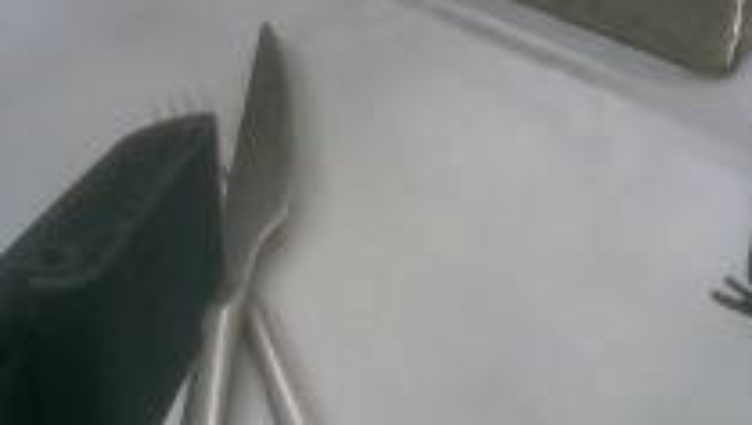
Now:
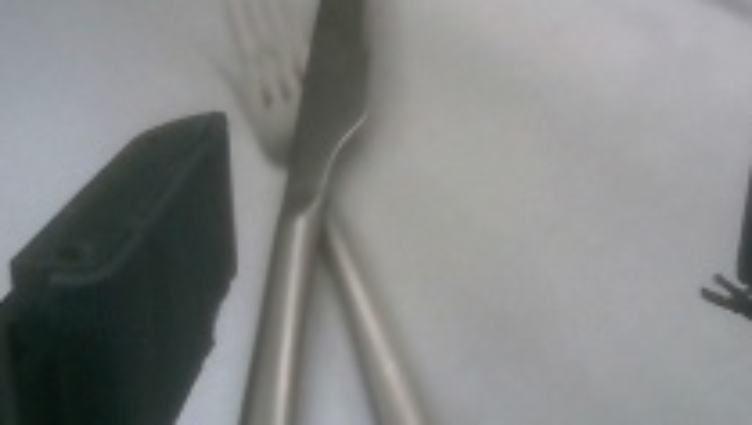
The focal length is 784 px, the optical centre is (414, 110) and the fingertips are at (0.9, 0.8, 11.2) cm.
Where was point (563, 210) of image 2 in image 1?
[474, 287]
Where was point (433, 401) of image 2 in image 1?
out of view
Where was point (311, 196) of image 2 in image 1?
[236, 286]
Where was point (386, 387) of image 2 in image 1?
out of view
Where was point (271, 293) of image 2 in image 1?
[197, 382]
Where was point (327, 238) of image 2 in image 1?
[251, 326]
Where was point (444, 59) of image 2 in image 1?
[362, 152]
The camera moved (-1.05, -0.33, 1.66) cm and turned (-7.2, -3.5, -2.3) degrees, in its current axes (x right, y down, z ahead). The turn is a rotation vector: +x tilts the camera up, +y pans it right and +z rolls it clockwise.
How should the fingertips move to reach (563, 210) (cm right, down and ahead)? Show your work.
Match in image 1: (474, 287)
Lens distortion: small
Without the rotation = (474, 287) rotated by (7.2, 3.5, 2.3) degrees = (516, 190)
Shift in x = 516 - 563 = -47 px
Pixels from centre = 516 - 414 = 102 px
Depth = (focal length * move right - pixels from centre * move ahead) / shift = (784 * (-1.05) - 102 * 1.66) / (-47) = (-823.2 - 169.32) / (-47) = -992.52 / (-47) = 21.1 cm
Right of the camera = (x - centre x) * depth / focal length = (563 - 414) * 21.1 / 784 = 4.0 cm
Down from the camera = (y - centre y) * depth / focal length = (210 - 110) * 21.1 / 784 = 2.7 cm
Offset = (right, down, depth) - fingertips = (4.0, 2.7, 21.1) - (0.9, 0.8, 11.2) = (3.1, 1.9, 9.9) cm
If I closed now, would that point be between the fingertips? no
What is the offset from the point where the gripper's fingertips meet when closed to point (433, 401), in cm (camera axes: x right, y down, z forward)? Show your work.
Match in image 1: out of view, so can't triangulate
Depth ≈ 17.6 cm
Right of the camera = (x - centre x) * depth / focal length = (433 - 414) * 17.6 / 784 = 0.4 cm
Down from the camera = (y - centre y) * depth / focal length = (401 - 110) * 17.6 / 784 = 6.5 cm
Offset = (right, down, depth) - fingertips = (0.4, 6.5, 17.6) - (0.9, 0.8, 11.2) = (-0.5, 5.7, 6.4) cm
If I closed now, would that point be between the fingertips? no
